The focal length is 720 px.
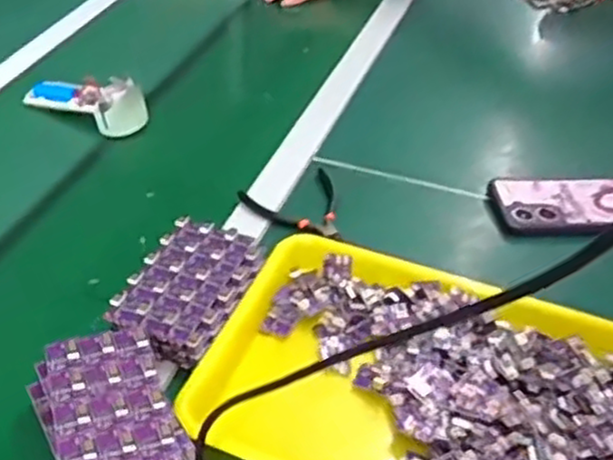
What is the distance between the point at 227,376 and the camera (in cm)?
56.7

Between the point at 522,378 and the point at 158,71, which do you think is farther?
the point at 158,71

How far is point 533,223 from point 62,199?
0.516m

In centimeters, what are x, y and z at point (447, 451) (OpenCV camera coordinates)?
(9.7, 15.7, 52.6)

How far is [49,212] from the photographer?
82.0 cm

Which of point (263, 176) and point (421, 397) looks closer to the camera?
point (421, 397)

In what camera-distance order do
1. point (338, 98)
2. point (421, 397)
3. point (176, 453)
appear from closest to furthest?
point (176, 453) < point (421, 397) < point (338, 98)

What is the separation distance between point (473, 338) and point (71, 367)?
1.017ft

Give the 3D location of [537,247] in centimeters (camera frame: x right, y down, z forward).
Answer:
(21.6, 1.9, 74.9)

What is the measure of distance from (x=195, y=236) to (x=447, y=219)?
273 mm

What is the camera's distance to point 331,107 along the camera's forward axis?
36.49 inches

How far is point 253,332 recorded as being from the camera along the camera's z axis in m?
0.623

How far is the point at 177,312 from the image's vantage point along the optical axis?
58.0 centimetres

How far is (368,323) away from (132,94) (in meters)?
0.416

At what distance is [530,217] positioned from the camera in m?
0.766

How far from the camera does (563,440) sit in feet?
1.726

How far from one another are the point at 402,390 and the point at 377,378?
23 mm

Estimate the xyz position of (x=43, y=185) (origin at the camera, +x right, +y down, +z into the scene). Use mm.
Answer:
(-359, -63, 941)

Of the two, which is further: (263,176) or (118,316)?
(263,176)

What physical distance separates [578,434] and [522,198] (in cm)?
29.9

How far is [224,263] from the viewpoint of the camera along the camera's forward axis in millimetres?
632

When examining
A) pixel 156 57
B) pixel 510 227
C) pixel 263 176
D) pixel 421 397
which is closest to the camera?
pixel 421 397

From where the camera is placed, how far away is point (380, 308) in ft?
2.051
